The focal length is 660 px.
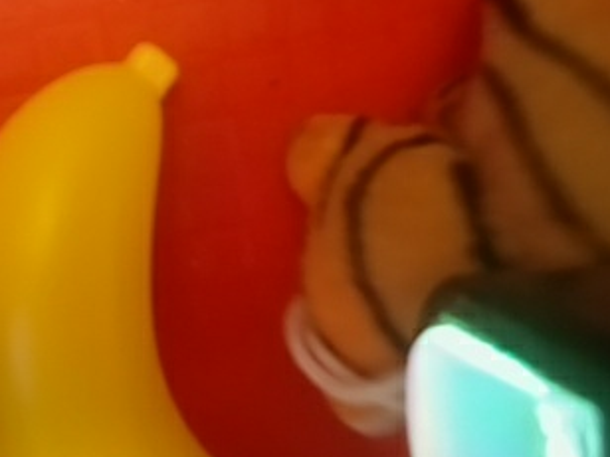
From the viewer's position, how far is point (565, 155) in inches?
2.74

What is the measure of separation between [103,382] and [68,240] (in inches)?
0.68

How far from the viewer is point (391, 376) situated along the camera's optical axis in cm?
7.7

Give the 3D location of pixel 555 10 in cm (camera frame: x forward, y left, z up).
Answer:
(7.4, -2.7, 2.4)

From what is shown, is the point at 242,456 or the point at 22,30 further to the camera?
the point at 242,456

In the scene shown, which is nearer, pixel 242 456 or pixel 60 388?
pixel 60 388

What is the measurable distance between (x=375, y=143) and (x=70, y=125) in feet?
0.122

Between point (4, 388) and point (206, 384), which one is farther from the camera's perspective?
point (206, 384)

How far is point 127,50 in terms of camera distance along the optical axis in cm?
8.2

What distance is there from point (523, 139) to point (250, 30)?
37 millimetres

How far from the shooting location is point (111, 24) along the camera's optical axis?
3.17 inches

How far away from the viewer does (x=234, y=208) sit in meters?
0.092

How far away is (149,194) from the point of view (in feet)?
0.255

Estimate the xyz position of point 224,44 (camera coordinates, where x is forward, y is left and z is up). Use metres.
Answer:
(0.085, 0.010, 0.024)

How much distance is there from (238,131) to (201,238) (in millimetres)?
16

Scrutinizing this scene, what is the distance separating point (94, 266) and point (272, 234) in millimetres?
29

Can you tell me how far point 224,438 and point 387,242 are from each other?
44 millimetres

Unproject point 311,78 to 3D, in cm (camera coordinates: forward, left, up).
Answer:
(9.0, -0.1, 2.0)

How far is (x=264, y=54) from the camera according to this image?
0.286 ft

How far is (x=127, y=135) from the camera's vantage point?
0.075m

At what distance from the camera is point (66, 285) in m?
0.072
